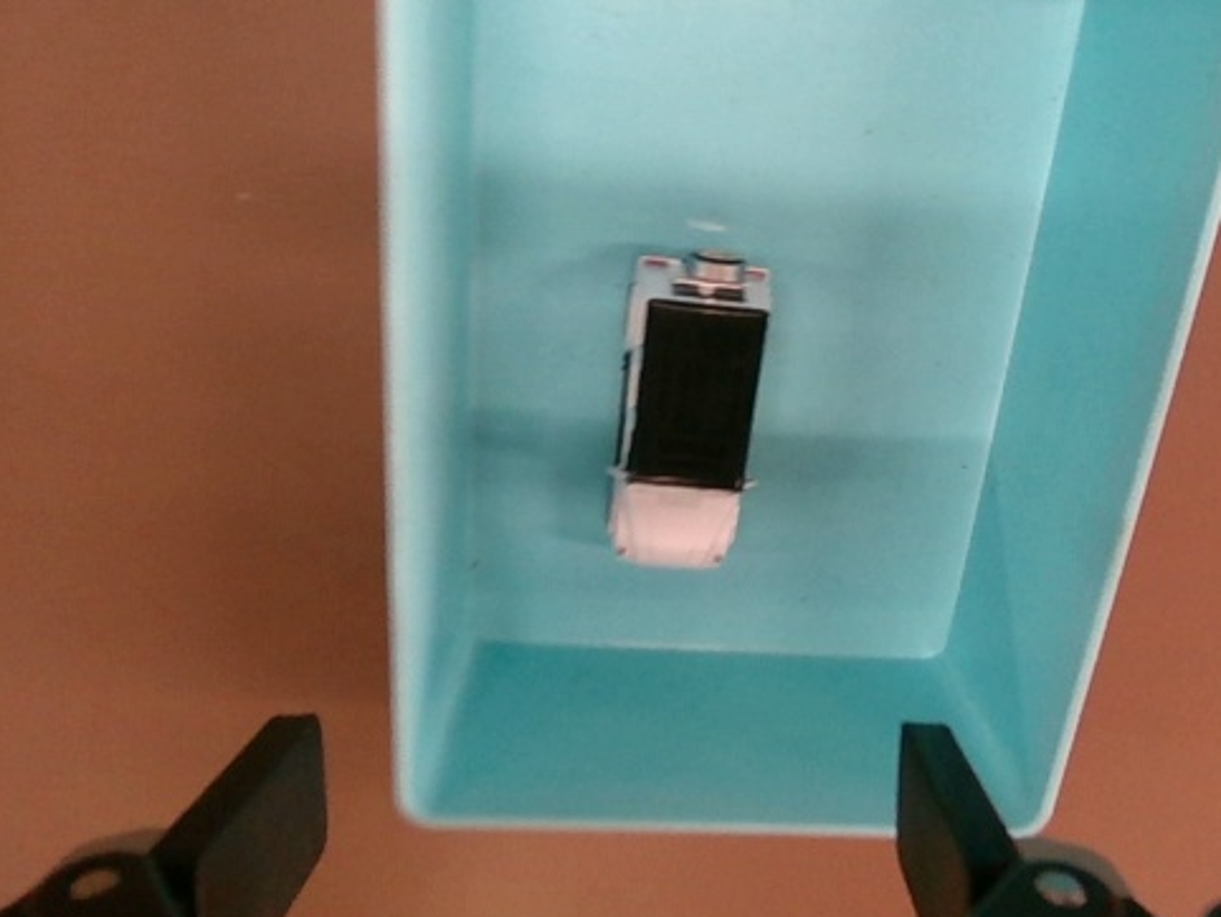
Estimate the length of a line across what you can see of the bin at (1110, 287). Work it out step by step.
True size: about 24.0 cm
Opposite edges: (387, 311), (1170, 400)
Size in pixels = sqrt((1170 - 387)^2 + (400 - 311)^2) = 788 px
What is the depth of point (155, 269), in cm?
37.2
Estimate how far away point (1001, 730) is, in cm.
39.5
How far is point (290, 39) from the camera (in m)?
0.347
